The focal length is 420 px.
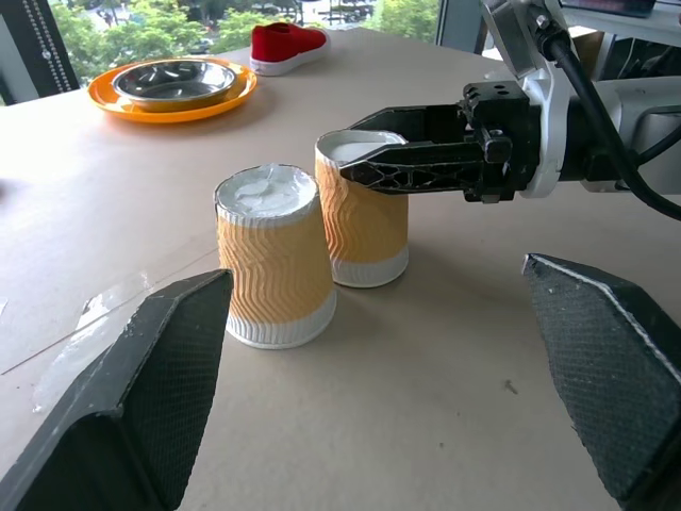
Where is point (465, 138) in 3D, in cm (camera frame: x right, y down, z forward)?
(7.2, -7.0, 24.8)

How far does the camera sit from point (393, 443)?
20.8cm

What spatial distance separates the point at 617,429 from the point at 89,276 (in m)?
0.315

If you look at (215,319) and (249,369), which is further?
(249,369)

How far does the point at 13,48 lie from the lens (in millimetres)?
690

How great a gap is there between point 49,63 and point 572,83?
82.2cm

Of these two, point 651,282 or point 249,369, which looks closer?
point 249,369

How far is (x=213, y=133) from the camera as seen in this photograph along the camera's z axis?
46.8 centimetres

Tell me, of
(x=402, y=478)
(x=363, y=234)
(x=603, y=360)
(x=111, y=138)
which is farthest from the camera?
(x=111, y=138)

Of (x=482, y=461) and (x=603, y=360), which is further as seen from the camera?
(x=482, y=461)

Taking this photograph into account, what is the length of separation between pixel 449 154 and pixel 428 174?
0.049 ft

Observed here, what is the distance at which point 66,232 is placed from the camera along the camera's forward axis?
327 millimetres

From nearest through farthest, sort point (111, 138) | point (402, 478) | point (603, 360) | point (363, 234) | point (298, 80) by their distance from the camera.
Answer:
point (603, 360) → point (402, 478) → point (363, 234) → point (111, 138) → point (298, 80)

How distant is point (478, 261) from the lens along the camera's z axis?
12.33 inches

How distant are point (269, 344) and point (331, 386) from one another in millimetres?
44

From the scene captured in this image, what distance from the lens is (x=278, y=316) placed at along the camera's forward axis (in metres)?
0.237

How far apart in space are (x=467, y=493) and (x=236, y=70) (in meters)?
0.518

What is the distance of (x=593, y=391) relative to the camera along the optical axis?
0.239 feet

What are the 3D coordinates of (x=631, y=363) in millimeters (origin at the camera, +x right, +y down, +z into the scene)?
(45, 17, 66)

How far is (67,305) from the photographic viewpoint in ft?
0.884

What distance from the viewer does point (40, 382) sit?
0.227m

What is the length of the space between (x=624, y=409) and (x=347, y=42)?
31.64 inches

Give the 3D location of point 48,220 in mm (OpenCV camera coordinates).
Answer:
(-239, -29, 338)
